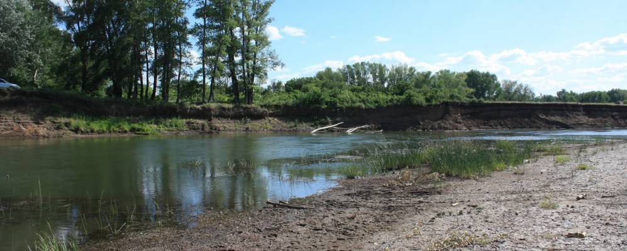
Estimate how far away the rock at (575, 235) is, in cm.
593.8
